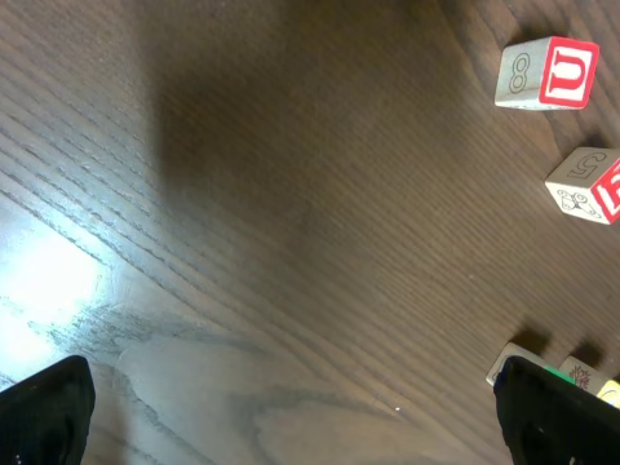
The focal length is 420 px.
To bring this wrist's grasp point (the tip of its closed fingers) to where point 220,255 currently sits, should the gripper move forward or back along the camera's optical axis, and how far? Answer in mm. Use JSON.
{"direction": "forward", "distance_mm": 113}

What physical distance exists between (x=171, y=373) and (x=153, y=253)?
0.066 meters

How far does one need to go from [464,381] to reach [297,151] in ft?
0.617

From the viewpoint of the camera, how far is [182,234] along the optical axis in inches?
7.86

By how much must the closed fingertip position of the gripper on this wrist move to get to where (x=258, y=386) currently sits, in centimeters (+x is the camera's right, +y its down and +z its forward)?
(-2.3, 5.2, 13.8)

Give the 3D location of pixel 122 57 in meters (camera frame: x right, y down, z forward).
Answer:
(-0.080, -0.074, 0.174)

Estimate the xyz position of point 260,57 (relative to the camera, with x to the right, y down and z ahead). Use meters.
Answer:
(-0.023, -0.080, 0.191)

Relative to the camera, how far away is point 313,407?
0.247 m

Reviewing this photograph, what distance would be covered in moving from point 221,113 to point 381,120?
0.081 metres

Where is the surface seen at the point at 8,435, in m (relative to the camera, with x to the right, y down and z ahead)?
(-0.050, 0.034, 0.067)

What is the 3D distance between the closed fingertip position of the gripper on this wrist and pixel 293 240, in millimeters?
126

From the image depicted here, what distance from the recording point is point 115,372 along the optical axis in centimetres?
20.6

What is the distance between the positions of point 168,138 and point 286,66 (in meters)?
0.064

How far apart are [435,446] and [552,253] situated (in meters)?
0.148

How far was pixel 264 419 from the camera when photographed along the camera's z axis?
239mm

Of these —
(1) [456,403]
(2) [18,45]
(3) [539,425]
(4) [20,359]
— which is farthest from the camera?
(1) [456,403]

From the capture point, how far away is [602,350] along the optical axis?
310 mm

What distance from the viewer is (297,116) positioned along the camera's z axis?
0.203 metres

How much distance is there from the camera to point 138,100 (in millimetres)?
180

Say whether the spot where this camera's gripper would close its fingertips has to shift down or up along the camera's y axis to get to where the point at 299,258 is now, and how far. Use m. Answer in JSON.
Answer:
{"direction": "up", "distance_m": 0.020}

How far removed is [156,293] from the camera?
0.203m

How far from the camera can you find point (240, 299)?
0.217 m

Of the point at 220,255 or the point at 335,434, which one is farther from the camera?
the point at 335,434

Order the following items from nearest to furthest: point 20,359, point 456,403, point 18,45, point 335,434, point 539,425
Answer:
point 539,425, point 18,45, point 20,359, point 335,434, point 456,403

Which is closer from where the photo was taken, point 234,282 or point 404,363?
point 234,282

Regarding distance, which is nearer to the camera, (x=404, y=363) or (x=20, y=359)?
(x=20, y=359)

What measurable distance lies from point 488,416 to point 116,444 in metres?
0.239
